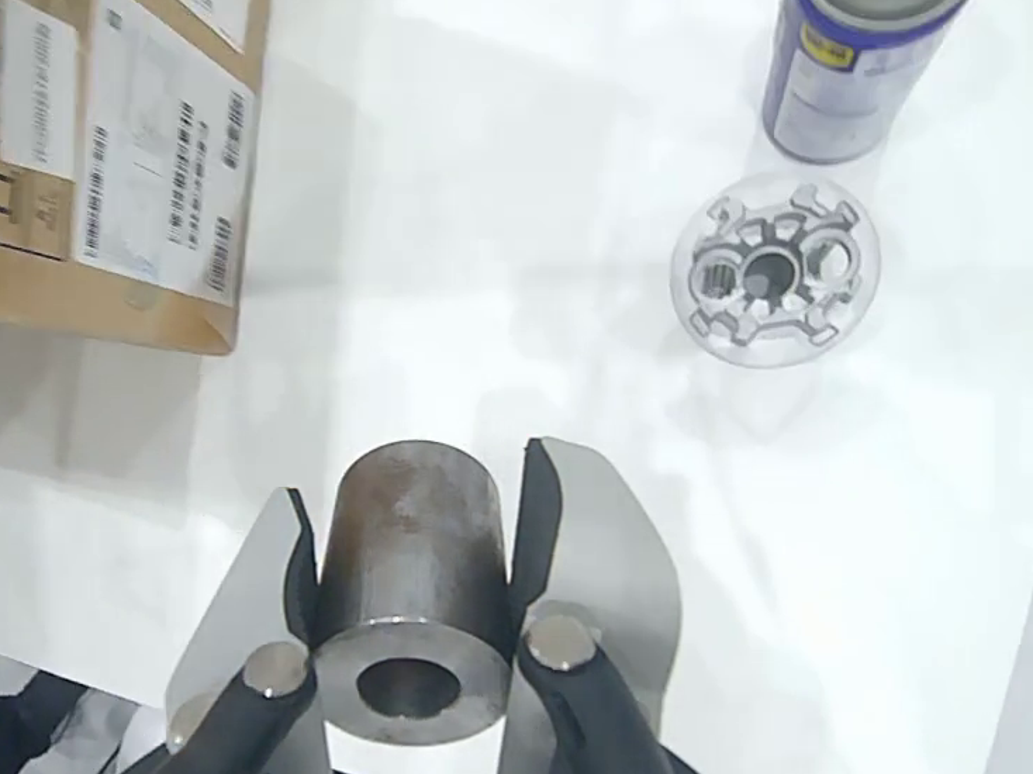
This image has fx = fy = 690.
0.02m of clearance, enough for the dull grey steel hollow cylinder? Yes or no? No
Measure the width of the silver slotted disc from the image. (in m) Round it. 0.06
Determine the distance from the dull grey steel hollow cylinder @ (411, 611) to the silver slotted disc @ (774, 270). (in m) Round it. 0.17
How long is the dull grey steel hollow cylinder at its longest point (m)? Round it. 0.05
